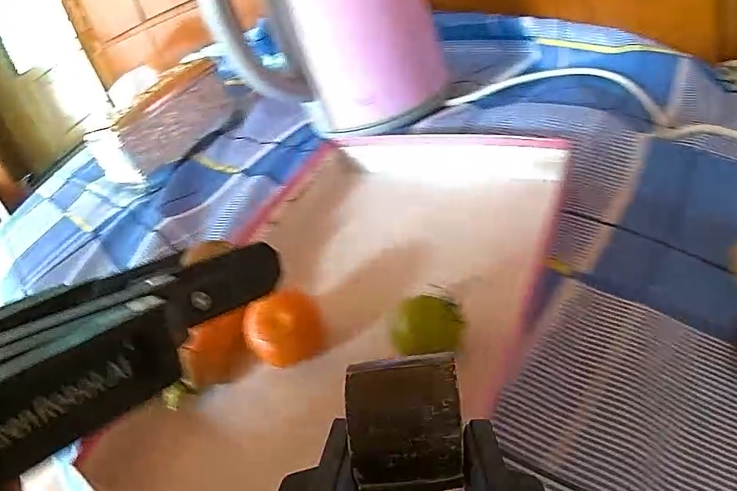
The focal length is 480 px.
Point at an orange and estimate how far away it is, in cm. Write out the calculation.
Position in the image: (283, 327)
Edge pixels: (246, 343), (319, 313)
Apparent span = √((319 - 246)² + (343 - 313)²) = 79 px
Actual span ≈ 4.1 cm
Depth = focal length × actual span / apparent span = 480 × 4.1 / 79 = 24.9 cm
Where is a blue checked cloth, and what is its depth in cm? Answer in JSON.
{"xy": [623, 366], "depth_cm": 20.9}
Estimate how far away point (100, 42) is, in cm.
105.8
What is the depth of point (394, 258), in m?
0.29
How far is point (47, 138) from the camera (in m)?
2.89
